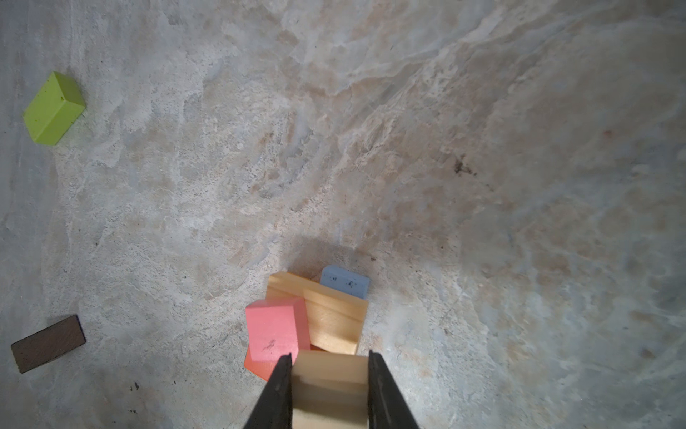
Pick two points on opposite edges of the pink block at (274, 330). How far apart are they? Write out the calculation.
Actual size ≈ 3.3 cm
Opposite edges: (248, 333), (308, 327)
Size in pixels = √((308 - 248)² + (333 - 327)²) = 60 px
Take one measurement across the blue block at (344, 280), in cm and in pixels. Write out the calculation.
Actual size ≈ 3.0 cm
Opposite edges: (321, 272), (368, 289)
Size in pixels = √((368 - 321)² + (289 - 272)²) = 50 px
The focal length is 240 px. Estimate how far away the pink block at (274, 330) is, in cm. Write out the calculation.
Distance = focal length · actual size / size in pixels = 240 · 3.3 / 60 = 13.2 cm
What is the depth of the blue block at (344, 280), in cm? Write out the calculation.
Distance = focal length · actual size / size in pixels = 240 · 3.0 / 50 = 14.4 cm
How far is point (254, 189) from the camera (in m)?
0.177
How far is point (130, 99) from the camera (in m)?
0.208
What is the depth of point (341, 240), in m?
0.160
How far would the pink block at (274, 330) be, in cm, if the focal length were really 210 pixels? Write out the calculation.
Distance = focal length · actual size / size in pixels = 210 · 3.3 / 60 = 11.6 cm
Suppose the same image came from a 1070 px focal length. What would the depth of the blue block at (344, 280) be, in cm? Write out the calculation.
Distance = focal length · actual size / size in pixels = 1070 · 3.0 / 50 = 64.2 cm
